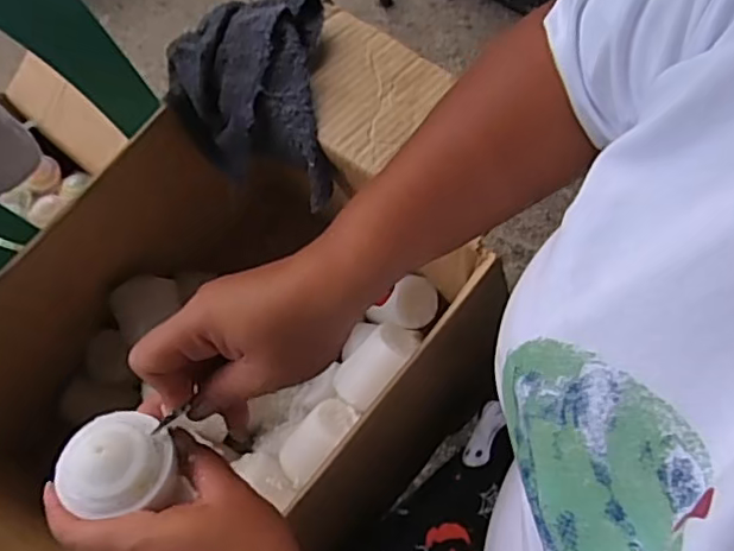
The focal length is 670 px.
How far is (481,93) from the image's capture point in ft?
1.175

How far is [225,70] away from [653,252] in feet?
1.275

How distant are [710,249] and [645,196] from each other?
0.124 feet

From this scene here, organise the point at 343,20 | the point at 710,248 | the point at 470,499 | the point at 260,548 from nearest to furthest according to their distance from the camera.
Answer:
the point at 710,248
the point at 260,548
the point at 470,499
the point at 343,20

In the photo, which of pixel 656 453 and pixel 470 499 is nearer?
pixel 656 453

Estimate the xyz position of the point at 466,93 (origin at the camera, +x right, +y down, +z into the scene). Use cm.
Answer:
(5.4, -9.8, 36.4)

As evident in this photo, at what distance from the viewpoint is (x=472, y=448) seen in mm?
454

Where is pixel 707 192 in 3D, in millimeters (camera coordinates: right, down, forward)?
(116, -28, 222)

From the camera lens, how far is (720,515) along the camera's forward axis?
7.31 inches

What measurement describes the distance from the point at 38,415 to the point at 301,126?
0.352 metres

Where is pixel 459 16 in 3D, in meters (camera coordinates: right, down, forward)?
(0.187, -0.515, 1.348)

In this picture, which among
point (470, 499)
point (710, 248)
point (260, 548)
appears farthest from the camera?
point (470, 499)

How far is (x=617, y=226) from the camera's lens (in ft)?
0.808

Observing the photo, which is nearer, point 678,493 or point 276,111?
point 678,493

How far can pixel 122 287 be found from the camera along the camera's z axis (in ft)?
2.039

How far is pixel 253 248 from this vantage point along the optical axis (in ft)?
2.331

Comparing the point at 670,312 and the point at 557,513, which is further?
the point at 557,513

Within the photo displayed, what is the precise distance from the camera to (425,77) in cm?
56.0

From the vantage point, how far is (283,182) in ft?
2.273

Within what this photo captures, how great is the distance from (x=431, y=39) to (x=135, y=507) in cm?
118.6

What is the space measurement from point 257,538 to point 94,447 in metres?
0.092

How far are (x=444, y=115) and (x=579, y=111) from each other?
7.0 centimetres

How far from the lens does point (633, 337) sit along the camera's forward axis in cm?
22.8
